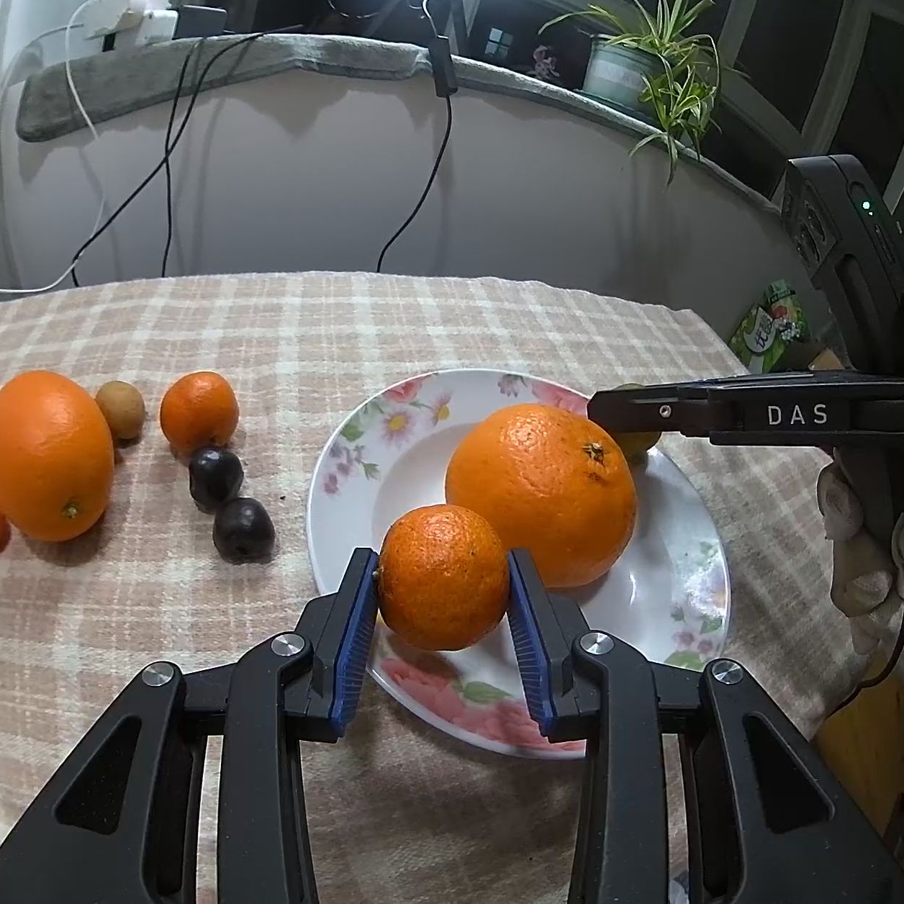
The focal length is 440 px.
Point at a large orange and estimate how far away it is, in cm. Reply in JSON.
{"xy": [544, 473], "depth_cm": 14.1}
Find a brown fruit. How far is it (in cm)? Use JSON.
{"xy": [120, 401], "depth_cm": 16.6}
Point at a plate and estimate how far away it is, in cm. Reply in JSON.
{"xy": [664, 597], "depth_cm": 16.7}
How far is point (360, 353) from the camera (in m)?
0.260
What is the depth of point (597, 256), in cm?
55.2
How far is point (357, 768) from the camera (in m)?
0.116
